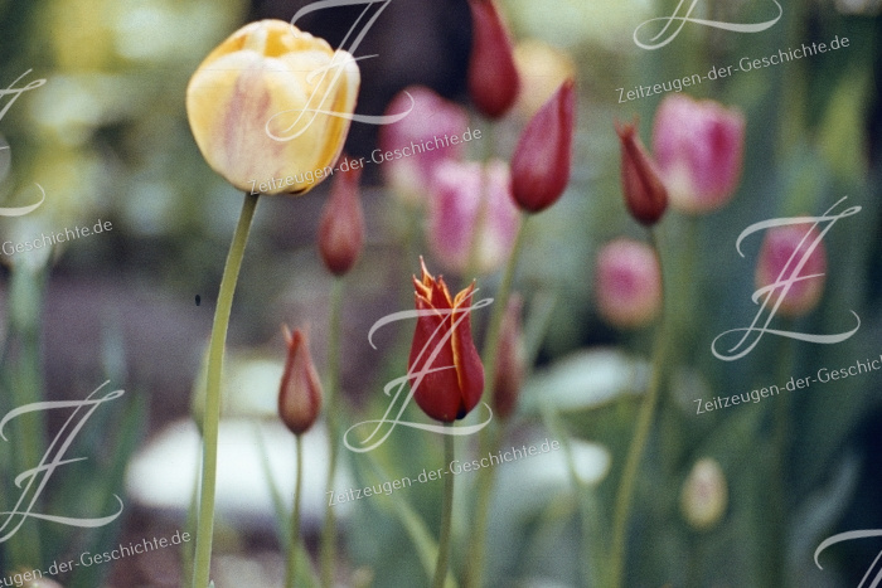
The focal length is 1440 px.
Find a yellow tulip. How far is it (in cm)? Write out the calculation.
Position in the image: (272, 107)
Edge pixels: (234, 185), (308, 33)
Size in the image = sqrt((308 - 234)**2 + (185 - 33)**2) = 169 px
Real size ~ 5.8 cm
Distance = focal length * real size / size in the image = 1440 * 5.8 / 169 = 49.4 cm
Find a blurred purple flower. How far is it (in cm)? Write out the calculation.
Position in the image: (420, 140)
Edge pixels: (400, 197), (435, 93)
Size in the image = sqrt((435 - 400)**2 + (197 - 93)**2) = 110 px
Real size ~ 6.4 cm
Distance = focal length * real size / size in the image = 1440 * 6.4 / 110 = 83.8 cm
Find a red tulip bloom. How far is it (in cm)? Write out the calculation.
Position in the image: (444, 351)
Edge pixels: (421, 260), (451, 422)
Size in the image = sqrt((451 - 421)**2 + (422 - 260)**2) = 165 px
Real size ~ 5.7 cm
Distance = focal length * real size / size in the image = 1440 * 5.7 / 165 = 49.7 cm
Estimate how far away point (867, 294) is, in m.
0.951
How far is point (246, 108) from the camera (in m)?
0.494
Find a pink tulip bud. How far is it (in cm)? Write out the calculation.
Position in the image: (544, 152)
Edge pixels: (527, 210), (568, 79)
Size in the image = sqrt((568 - 527)**2 + (210 - 79)**2) = 137 px
Real size ~ 5.3 cm
Distance = focal length * real size / size in the image = 1440 * 5.3 / 137 = 55.7 cm
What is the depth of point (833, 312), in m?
0.917
